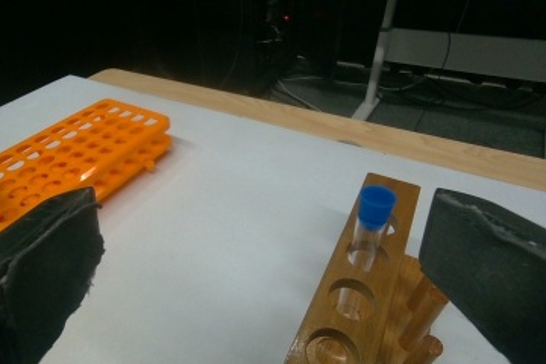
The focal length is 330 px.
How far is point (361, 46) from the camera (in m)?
1.94
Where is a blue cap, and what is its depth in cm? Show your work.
Location: (376, 194)
Edge pixels: (375, 230), (378, 186)
Size in pixels = √((378 − 375)² + (230 − 186)²) = 44 px
Actual size ≈ 2.2 cm
Depth = focal length × actual size / size in pixels = 330 × 2.2 / 44 = 16.5 cm
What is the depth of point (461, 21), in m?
1.50
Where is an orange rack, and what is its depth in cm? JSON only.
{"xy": [90, 152], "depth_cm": 35.0}
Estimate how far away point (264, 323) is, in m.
0.24
